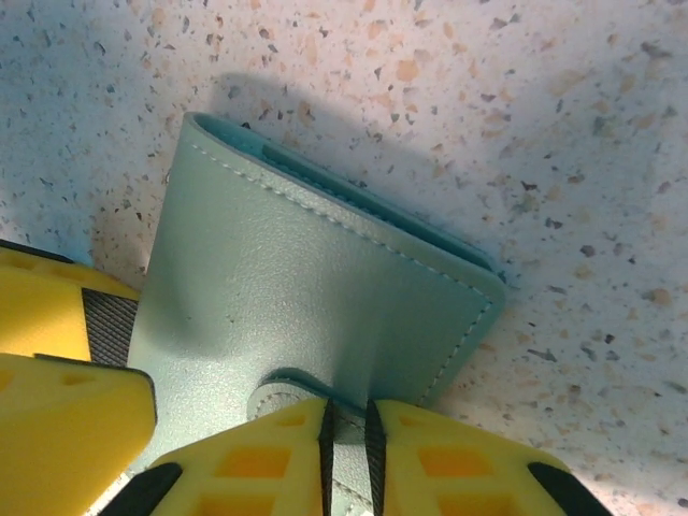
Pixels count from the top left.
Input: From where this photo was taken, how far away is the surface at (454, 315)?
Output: Approximately 81 millimeters
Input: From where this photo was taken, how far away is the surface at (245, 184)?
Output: Approximately 86 millimeters
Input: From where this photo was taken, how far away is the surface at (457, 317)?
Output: Approximately 81 millimeters
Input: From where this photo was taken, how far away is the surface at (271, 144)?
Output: Approximately 96 millimeters
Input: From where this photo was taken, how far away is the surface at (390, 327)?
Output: Approximately 85 millimeters
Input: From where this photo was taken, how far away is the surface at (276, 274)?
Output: Approximately 89 millimeters
